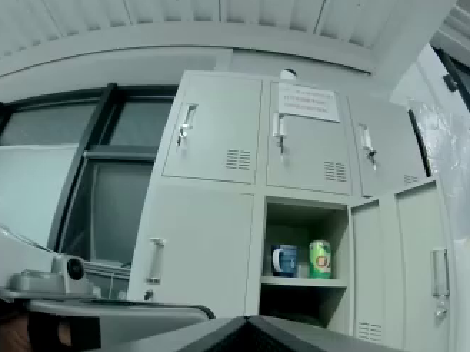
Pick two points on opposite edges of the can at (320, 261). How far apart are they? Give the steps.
Physical size: about 10.8 cm
Edge pixels: (320, 241), (320, 278)
Apparent size = 278 - 241 = 37 px
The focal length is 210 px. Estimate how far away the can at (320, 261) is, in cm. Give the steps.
Depth = focal length * physical size / apparent size = 210 * 10.8 / 37 = 61.3 cm
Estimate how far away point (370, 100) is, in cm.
73.8
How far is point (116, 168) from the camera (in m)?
1.388
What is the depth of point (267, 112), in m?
0.664
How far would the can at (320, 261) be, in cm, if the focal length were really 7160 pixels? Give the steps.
Depth = focal length * physical size / apparent size = 7160 * 10.8 / 37 = 2089.9 cm
